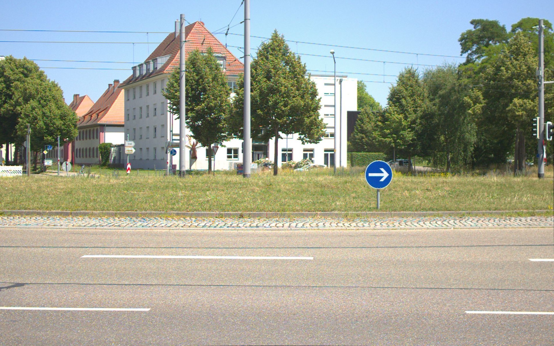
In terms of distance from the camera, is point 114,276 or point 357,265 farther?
point 357,265

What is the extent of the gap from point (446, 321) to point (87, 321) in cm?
316

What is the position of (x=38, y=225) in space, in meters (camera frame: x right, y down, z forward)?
(-4.32, 1.01, 18.03)

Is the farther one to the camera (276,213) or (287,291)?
(276,213)

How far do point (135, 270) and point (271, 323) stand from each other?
12.7 feet

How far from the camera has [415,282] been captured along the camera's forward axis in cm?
1114

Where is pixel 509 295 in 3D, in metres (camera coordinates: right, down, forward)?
(2.42, 1.29, 10.19)

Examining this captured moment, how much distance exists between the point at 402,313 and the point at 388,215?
438 inches

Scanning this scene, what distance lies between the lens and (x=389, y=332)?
27.2 ft

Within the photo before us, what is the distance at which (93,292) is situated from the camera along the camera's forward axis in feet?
33.9

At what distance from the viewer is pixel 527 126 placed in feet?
255

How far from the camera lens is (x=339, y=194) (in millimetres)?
24383

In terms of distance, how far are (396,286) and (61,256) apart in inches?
196

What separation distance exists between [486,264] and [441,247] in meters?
1.99

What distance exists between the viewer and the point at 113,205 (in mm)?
20409

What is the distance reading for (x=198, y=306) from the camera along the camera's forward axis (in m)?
9.48

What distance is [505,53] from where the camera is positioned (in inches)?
3113

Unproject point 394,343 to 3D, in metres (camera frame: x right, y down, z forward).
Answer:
(0.93, 1.36, 7.73)

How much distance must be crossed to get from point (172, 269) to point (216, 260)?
0.97 metres

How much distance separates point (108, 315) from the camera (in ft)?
29.6

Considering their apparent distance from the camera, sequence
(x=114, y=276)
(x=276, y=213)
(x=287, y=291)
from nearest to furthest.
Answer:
(x=287, y=291) → (x=114, y=276) → (x=276, y=213)

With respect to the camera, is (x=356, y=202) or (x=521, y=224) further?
(x=356, y=202)

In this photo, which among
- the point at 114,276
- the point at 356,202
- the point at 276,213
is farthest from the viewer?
the point at 356,202
